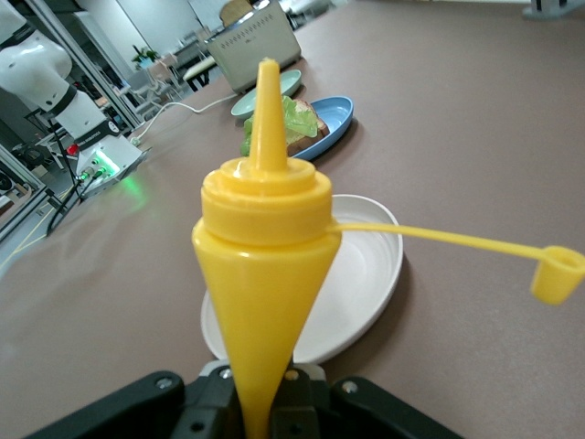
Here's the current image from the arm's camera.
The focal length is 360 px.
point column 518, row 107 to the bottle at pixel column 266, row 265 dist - 41.0 centimeters
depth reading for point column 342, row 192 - 42.4 centimeters
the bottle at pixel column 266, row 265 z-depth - 8.8 centimeters
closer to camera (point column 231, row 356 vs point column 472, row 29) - point column 231, row 356
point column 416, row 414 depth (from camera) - 9.7 centimeters
